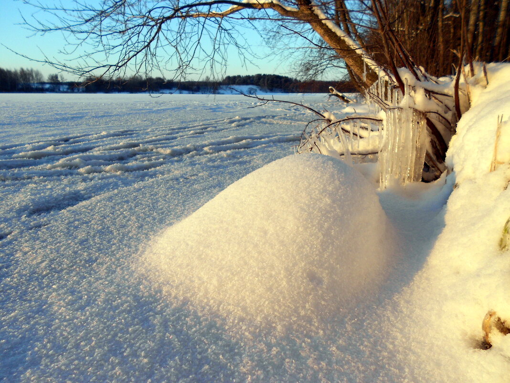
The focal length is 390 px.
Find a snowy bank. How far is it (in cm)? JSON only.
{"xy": [280, 244], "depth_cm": 126.1}
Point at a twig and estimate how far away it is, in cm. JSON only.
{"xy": [279, 101], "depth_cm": 207.6}
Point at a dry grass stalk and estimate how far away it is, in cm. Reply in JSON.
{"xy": [495, 145], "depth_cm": 128.9}
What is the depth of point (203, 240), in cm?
137.1
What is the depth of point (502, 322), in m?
0.971
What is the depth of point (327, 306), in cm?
116.8
